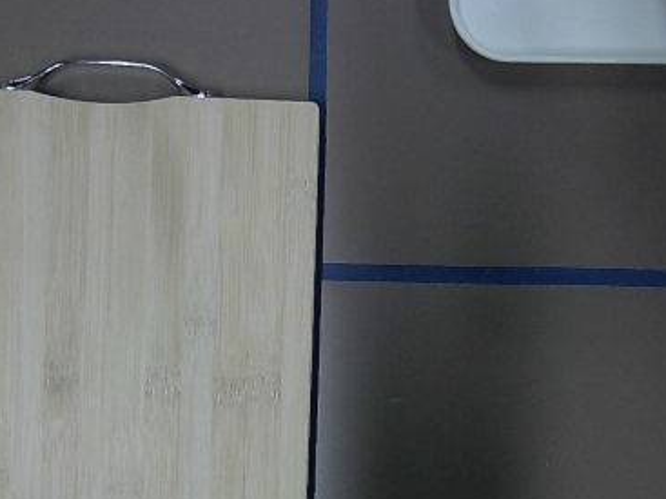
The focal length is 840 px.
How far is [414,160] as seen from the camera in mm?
483

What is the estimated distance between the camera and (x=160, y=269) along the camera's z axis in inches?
18.44

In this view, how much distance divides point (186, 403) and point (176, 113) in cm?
16.1

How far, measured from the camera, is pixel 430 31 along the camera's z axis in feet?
1.58

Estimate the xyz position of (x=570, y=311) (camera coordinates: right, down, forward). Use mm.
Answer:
(137, 36, 482)

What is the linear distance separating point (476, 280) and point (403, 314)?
0.151 feet

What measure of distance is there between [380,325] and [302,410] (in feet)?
0.22

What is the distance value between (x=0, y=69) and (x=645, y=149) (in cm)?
36.6

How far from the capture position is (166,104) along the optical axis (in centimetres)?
47.0

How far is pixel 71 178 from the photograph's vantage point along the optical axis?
0.47m

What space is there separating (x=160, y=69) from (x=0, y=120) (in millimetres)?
91

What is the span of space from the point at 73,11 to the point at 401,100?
0.625 ft

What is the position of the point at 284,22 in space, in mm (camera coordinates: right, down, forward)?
(-27, -127, 484)

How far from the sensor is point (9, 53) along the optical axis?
48.4 cm

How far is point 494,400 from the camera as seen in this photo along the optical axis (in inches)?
18.99

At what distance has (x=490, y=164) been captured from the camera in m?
0.48

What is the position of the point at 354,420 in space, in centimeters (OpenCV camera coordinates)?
(1.3, 9.9, 48.3)

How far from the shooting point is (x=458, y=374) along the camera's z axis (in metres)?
0.48
